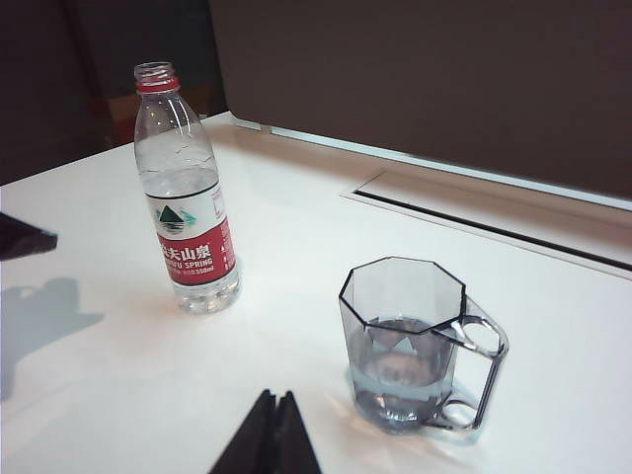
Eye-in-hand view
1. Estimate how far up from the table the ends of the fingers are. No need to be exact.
20 centimetres
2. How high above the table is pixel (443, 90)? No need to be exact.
13 centimetres
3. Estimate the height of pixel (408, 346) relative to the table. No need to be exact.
9 centimetres
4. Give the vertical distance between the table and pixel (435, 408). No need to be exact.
2 centimetres
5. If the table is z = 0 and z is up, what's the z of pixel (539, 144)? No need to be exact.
7 centimetres
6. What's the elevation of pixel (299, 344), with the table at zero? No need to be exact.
0 centimetres
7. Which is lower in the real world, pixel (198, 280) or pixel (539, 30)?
pixel (198, 280)
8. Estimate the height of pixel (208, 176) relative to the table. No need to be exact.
14 centimetres
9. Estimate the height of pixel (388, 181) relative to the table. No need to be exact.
0 centimetres
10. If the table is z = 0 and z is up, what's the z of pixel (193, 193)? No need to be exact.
13 centimetres
